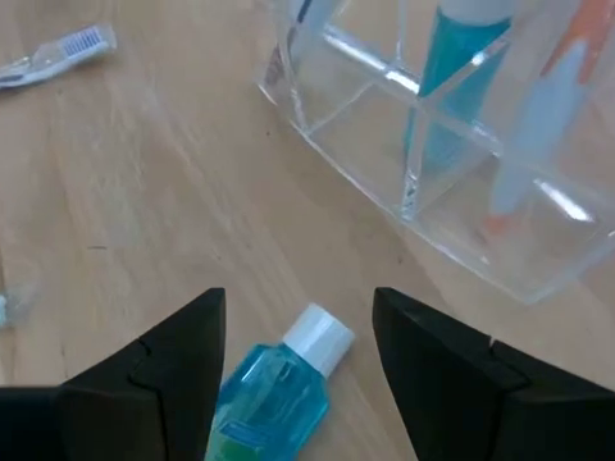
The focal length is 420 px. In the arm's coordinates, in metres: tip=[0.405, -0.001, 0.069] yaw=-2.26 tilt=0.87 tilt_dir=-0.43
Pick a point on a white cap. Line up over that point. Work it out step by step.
White cap: pixel (318, 338)
Spot straight below the gripper: (327, 342)
Gap right in the image ≈ -0.003 m
Gap up in the image ≈ 0.002 m
Image right, in the arm's axes = (cos(yaw), sin(yaw)) = (cos(-2.26), sin(-2.26)) = (-0.636, -0.772)
Image up, in the arm's axes = (-sin(yaw), cos(yaw)) = (0.772, -0.636)
Move = gap right × image right + gap up × image up = -0.003 × (-0.636, -0.772) + 0.002 × (0.772, -0.636) = (0.003, 0.001) m
Goal = tip + move = (0.405, -0.001) + (0.003, 0.001) = (0.408, 0.000) m
Distance to move = √(0.003² + 0.001²) = 0.003 m
Lined up before the move (within 0.02 m)? 0.003 < 0.02, so yes
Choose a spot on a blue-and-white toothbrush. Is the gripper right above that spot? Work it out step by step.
Blue-and-white toothbrush: pixel (87, 44)
Spot straight below the gripper: (327, 342)
Gap right in the image ≈ -0.143 m
Gap up in the image ≈ 0.200 m
Image right, in the arm's axes = (cos(yaw), sin(yaw)) = (cos(-2.26), sin(-2.26)) = (-0.636, -0.772)
Image up, in the arm's axes = (-sin(yaw), cos(yaw)) = (0.772, -0.636)
Move = gap right × image right + gap up × image up = -0.143 × (-0.636, -0.772) + 0.200 × (0.772, -0.636) = (0.245, -0.017) m
Goal = tip + move = (0.405, -0.001) + (0.245, -0.017) = (0.650, -0.018) m
Distance to move = √(0.245² + (-0.017)²) = 0.246 m
Lined up (within 0.02 m)? 0.246 ≥ 0.02, so no
